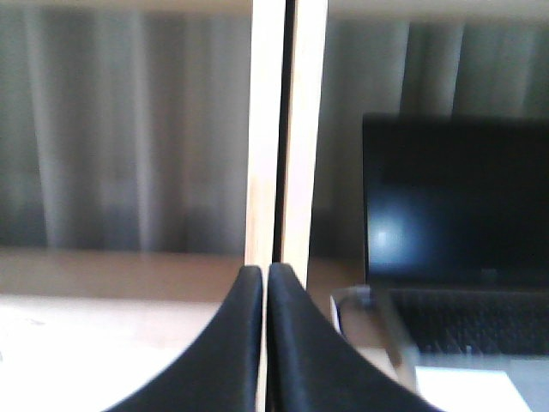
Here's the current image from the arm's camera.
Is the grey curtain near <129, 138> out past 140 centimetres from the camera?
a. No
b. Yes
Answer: a.
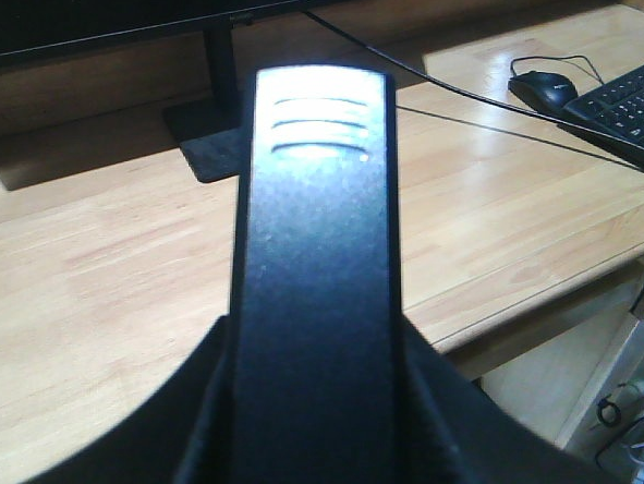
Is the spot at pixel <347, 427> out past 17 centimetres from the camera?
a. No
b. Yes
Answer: a.
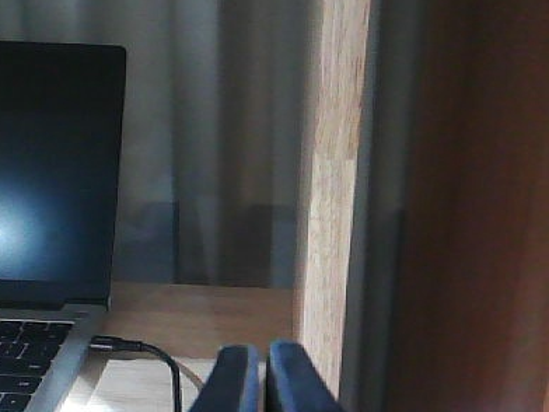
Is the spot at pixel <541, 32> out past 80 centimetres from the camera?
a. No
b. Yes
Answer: a.
